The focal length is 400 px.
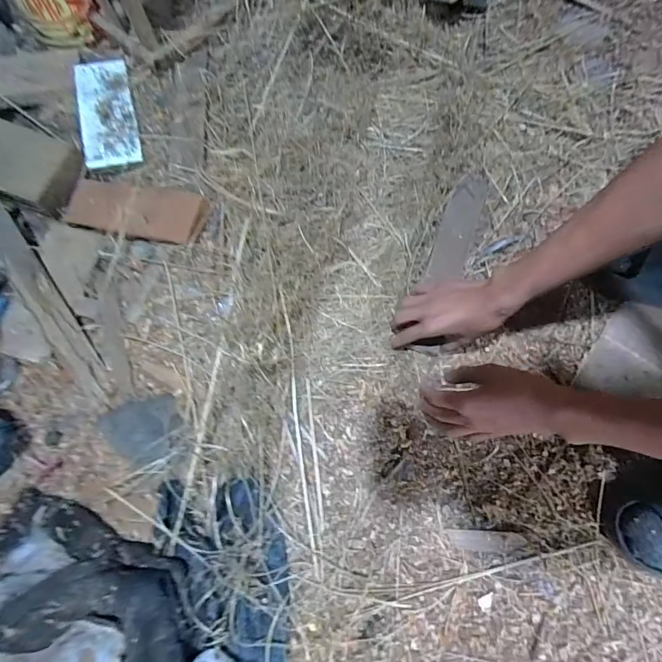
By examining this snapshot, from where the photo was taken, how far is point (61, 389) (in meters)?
0.604

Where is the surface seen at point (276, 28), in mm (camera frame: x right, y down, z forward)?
(-102, -561, 738)

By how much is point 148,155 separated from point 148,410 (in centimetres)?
45.1

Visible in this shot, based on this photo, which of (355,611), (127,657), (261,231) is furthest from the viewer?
(261,231)

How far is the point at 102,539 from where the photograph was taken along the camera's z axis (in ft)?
1.666

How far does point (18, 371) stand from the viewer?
619 mm

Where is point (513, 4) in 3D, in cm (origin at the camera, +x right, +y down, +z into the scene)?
(36.4, -65.2, 79.4)

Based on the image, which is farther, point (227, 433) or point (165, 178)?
point (165, 178)

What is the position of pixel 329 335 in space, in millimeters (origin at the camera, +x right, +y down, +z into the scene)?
(-3, 7, 591)

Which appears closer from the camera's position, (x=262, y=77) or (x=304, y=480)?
(x=304, y=480)

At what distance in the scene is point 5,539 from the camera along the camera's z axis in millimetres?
505

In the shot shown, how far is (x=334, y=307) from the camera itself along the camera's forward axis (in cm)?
60.8

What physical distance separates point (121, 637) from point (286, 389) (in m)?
0.317

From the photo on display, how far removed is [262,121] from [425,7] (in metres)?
0.374

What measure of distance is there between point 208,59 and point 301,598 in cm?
90.5

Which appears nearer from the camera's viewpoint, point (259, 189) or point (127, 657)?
point (127, 657)

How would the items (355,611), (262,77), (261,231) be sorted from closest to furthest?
(355,611)
(261,231)
(262,77)

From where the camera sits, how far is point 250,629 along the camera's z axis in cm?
45.7

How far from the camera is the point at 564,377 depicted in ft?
1.820

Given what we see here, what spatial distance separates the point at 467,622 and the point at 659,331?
18.52 inches

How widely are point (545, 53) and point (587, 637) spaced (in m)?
0.936

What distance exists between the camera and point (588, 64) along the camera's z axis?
0.721m

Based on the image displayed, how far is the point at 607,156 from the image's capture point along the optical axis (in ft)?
2.214
